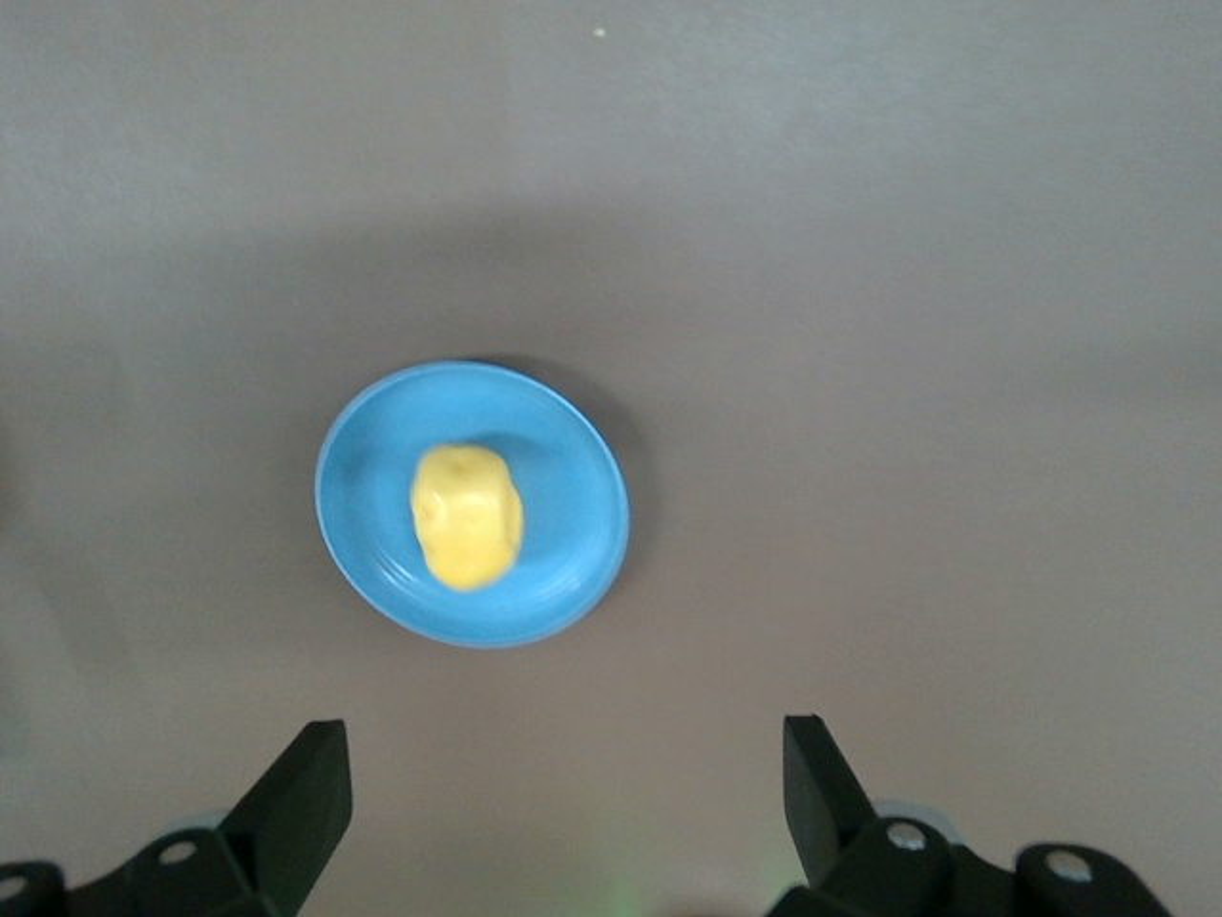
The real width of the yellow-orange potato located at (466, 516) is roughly 6 centimetres.
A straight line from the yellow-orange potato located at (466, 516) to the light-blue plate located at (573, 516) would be 8 centimetres long.
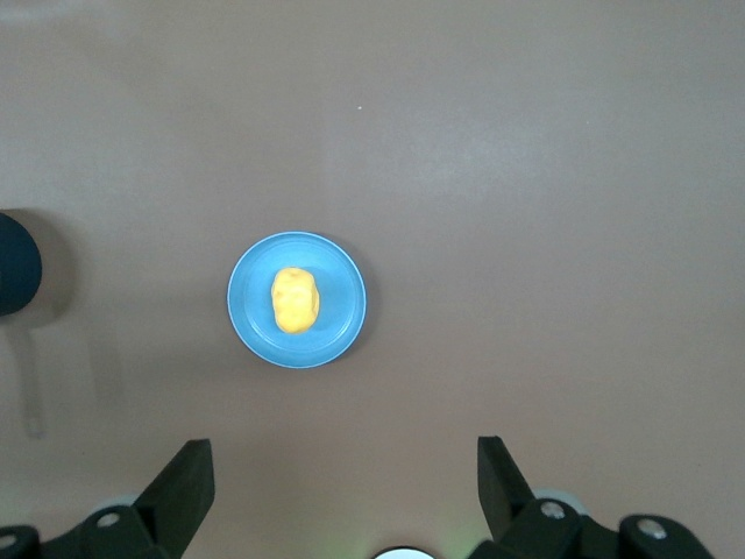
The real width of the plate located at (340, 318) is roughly 20 centimetres.
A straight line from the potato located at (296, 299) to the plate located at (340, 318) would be 8 centimetres long.
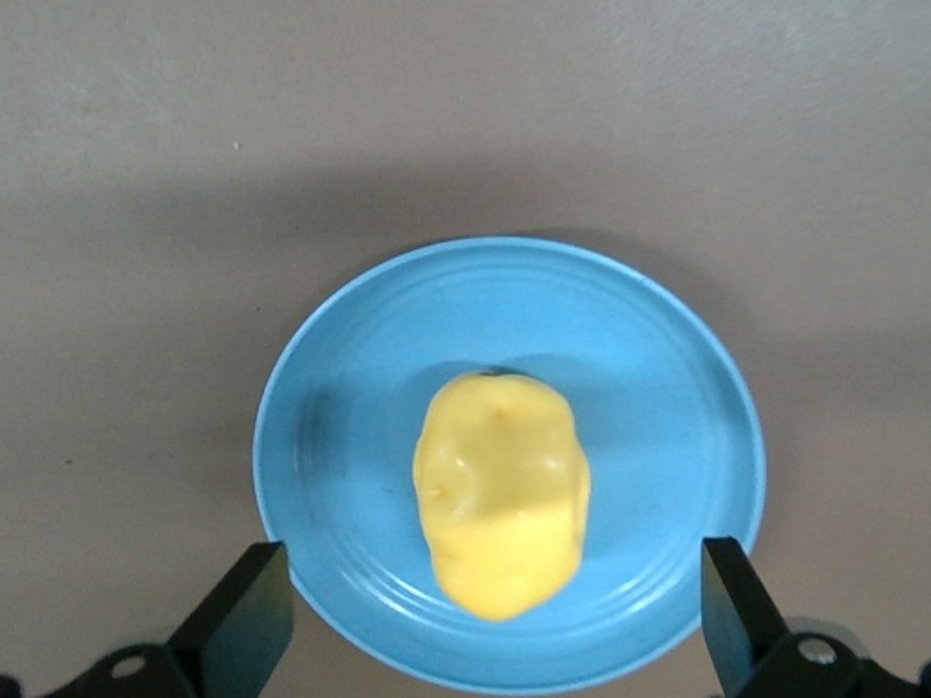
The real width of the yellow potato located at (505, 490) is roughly 6 centimetres.
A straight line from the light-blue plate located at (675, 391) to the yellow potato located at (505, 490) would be 8 centimetres long.
